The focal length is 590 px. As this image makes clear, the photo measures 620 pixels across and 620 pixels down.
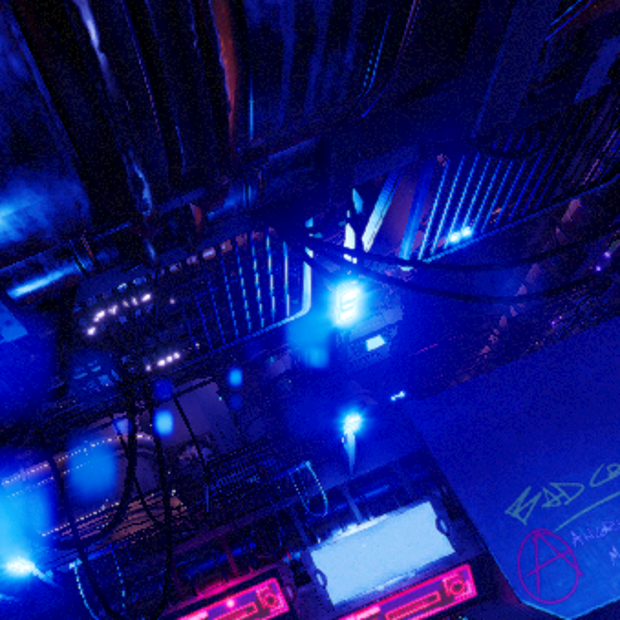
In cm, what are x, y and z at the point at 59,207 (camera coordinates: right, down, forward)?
(-74, -30, 167)

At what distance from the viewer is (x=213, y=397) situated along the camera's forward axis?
5200 cm

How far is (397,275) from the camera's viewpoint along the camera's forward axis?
34.0m

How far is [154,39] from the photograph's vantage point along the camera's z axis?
4.70 feet

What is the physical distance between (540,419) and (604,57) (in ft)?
45.9

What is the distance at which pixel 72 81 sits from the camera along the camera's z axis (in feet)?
4.39

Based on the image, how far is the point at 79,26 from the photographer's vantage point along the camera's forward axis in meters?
1.24

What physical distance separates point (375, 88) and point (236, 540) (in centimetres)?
1503

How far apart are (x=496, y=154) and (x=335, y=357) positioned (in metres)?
29.5

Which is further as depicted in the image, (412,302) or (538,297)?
(412,302)

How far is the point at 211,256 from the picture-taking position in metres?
56.8

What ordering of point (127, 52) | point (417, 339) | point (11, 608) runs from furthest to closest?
point (417, 339), point (11, 608), point (127, 52)

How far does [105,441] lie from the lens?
128 feet

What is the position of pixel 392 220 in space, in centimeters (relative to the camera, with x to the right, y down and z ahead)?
(726, -803, 6008)

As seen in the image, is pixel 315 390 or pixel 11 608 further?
pixel 315 390

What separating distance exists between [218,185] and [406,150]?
3678 millimetres

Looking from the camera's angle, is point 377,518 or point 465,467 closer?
point 377,518

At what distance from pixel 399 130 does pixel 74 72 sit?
4.69 feet

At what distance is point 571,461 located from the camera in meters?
15.7

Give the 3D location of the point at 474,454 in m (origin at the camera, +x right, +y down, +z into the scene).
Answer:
(4.13, 3.83, 15.72)

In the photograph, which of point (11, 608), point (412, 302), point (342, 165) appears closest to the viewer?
point (342, 165)

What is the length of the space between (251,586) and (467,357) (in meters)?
21.2

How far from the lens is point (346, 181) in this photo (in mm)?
3401
